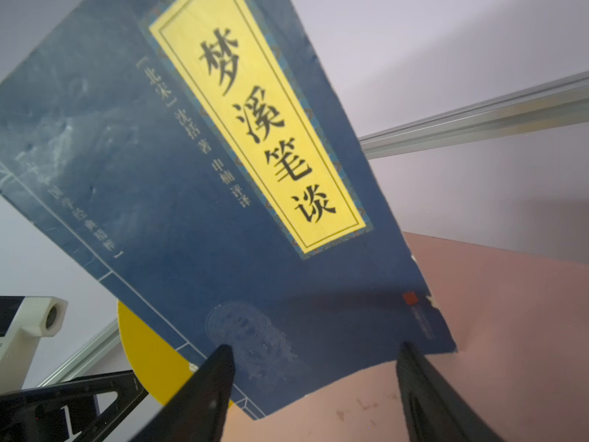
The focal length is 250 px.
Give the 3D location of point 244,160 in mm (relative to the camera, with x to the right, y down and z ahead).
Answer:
(-19, -22, 98)

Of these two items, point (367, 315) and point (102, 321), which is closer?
point (367, 315)

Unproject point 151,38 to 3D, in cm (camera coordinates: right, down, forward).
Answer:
(-4.7, -5.6, 8.4)

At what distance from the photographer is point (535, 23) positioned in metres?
0.202

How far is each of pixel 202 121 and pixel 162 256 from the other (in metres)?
0.060

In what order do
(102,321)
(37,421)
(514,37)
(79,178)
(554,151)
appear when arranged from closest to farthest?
(79,178), (37,421), (514,37), (554,151), (102,321)

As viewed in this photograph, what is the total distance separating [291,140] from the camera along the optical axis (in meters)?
0.093

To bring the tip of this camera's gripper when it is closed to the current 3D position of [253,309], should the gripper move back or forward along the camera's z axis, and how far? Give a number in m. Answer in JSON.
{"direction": "forward", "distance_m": 0.031}

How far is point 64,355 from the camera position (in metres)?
0.440

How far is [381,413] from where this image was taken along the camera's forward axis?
11.7cm

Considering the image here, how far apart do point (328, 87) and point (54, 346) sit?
22.85 inches

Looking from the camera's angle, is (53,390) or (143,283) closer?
(143,283)

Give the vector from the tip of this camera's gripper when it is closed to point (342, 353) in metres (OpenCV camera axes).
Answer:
(0.019, 0.017, 0.037)

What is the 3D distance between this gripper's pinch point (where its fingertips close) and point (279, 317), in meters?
0.035

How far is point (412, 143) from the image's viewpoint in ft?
1.099

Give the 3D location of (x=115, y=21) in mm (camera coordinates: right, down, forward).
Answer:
(-57, -60, 83)

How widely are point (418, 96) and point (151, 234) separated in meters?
0.337

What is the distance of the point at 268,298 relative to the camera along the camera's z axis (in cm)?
12.3

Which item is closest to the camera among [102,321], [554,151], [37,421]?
[37,421]

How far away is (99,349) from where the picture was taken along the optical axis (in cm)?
45.0

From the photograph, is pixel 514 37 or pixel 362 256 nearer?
pixel 362 256

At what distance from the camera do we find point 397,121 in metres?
0.353

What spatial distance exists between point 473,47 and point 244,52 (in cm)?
28.2

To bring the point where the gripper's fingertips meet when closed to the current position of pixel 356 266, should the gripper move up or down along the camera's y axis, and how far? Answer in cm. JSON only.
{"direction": "up", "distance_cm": 3.0}

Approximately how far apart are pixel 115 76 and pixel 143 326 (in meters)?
0.127

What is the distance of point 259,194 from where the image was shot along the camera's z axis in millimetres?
103

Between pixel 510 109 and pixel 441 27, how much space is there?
10.7 cm
